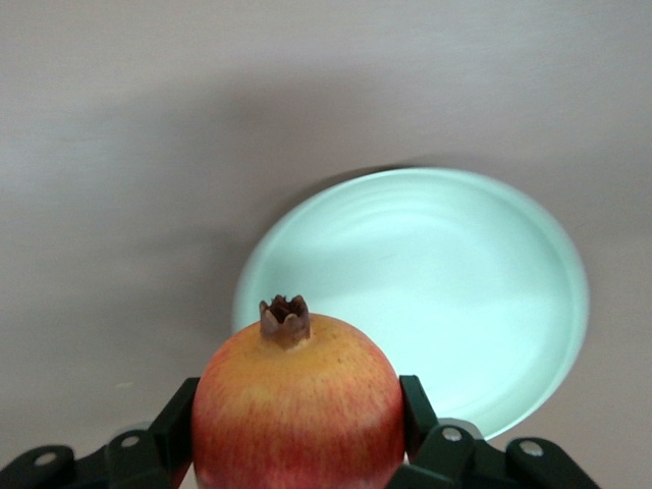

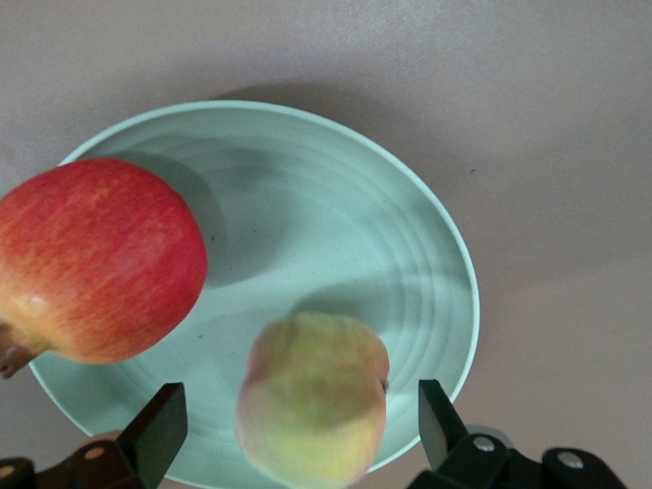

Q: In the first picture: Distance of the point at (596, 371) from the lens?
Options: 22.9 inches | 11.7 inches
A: 11.7 inches
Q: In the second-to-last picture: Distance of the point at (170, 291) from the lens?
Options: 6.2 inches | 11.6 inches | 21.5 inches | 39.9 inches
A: 11.6 inches
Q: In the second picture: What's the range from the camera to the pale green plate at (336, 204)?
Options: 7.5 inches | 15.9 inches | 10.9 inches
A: 7.5 inches
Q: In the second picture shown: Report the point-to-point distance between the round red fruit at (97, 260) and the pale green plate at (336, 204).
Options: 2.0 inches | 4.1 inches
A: 4.1 inches
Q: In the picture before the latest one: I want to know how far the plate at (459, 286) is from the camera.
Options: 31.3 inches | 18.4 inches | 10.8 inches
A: 10.8 inches
